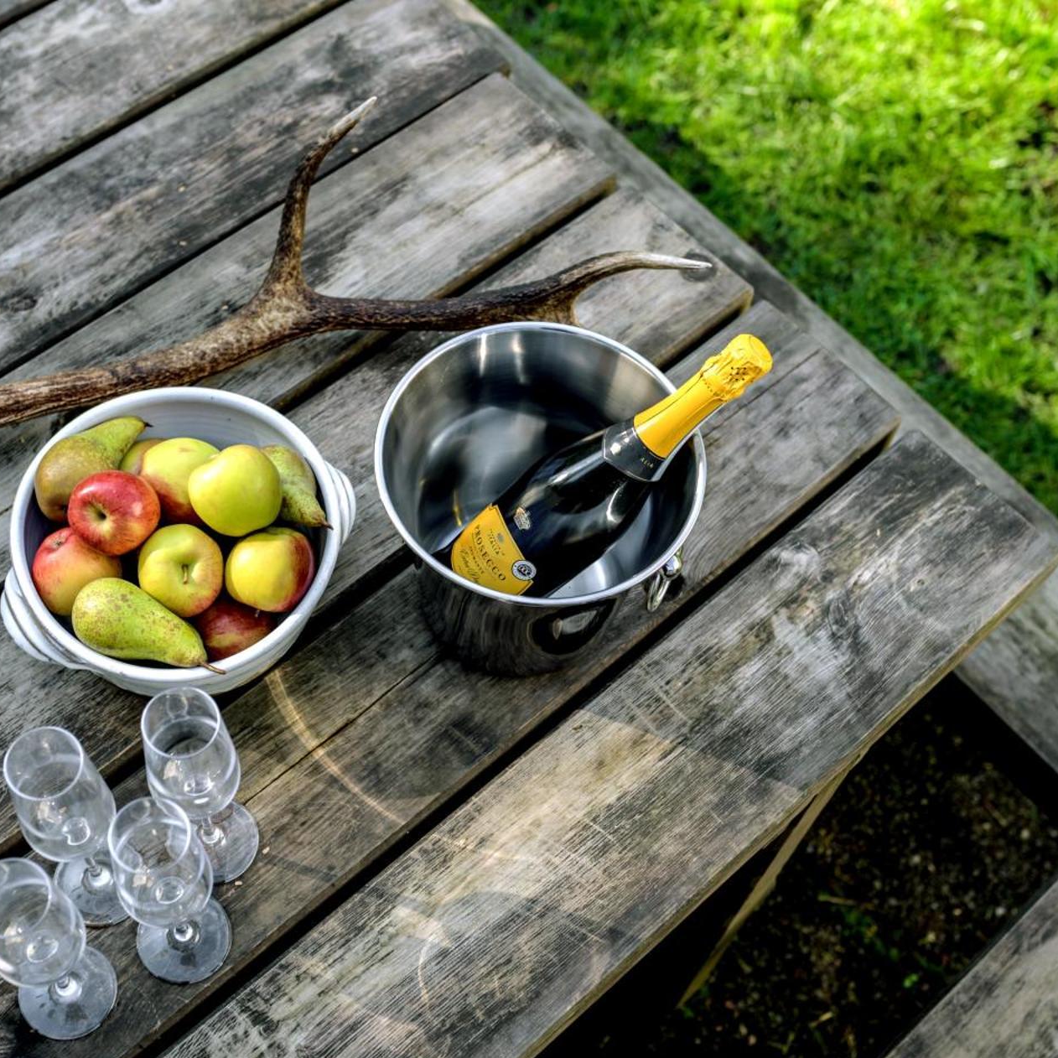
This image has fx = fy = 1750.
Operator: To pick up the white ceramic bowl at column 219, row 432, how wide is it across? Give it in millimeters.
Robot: It's about 217 millimeters across.
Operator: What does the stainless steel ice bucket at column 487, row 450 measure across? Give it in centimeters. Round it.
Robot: About 21 centimeters, judging by the image.
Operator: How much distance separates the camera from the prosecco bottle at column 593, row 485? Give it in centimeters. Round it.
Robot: I'd estimate 116 centimeters.
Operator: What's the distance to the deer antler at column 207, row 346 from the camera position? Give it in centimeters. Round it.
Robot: The camera is 123 centimeters from the deer antler at column 207, row 346.
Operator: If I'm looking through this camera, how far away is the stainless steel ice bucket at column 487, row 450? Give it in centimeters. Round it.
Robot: 116 centimeters.
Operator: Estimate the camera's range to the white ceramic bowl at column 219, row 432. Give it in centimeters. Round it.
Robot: The white ceramic bowl at column 219, row 432 sits about 114 centimeters away.
